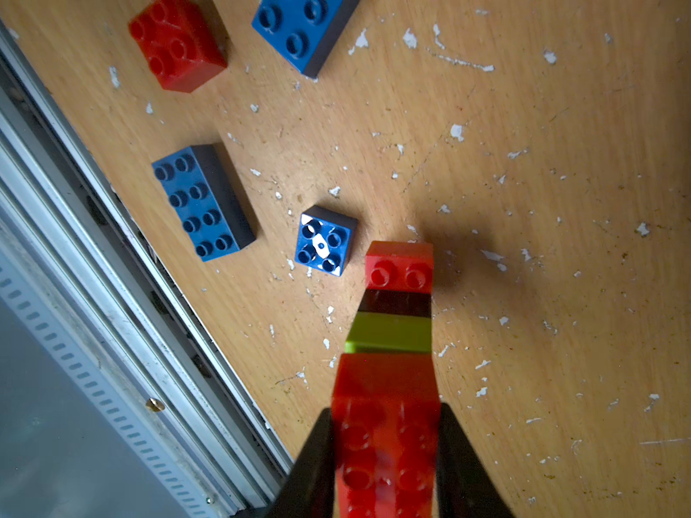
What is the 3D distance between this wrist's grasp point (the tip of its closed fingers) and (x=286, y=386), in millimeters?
184

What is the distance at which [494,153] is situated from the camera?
15.1cm

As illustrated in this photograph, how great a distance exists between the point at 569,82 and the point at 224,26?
0.598 feet

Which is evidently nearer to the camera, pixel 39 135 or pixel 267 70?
pixel 267 70

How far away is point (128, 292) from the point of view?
262mm

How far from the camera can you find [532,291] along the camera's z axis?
6.82 inches

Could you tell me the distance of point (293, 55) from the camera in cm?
14.0

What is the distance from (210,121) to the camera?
0.188 metres

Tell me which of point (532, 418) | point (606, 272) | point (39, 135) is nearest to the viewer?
point (606, 272)

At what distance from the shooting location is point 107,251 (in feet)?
0.842

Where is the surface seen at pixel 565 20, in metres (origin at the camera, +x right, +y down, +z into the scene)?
(0.103, -0.104, 0.123)

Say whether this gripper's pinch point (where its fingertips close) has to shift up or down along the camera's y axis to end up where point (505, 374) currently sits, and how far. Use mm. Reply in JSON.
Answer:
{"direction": "down", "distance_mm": 28}

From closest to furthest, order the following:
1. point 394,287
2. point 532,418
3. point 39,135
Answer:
point 394,287 → point 532,418 → point 39,135

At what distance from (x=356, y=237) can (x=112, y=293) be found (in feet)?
0.720

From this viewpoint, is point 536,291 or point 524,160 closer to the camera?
point 524,160

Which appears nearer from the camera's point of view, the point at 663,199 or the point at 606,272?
the point at 663,199

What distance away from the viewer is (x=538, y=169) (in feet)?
0.486

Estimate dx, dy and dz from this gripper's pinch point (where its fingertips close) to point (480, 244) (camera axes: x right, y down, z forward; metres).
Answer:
(0.073, -0.059, 0.076)

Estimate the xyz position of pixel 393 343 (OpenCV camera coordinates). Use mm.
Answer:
(17, 28, 101)

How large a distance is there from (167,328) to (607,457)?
1.232ft

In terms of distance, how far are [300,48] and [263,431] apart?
32.6 cm

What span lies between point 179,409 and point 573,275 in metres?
0.355

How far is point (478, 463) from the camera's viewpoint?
0.219 ft

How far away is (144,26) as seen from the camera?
0.154m

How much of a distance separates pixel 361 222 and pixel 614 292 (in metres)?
0.160

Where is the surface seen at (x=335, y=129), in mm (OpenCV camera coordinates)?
(-5, -70, 169)

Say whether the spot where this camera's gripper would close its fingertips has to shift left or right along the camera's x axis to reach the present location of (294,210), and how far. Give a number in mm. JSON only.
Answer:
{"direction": "left", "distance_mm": 43}
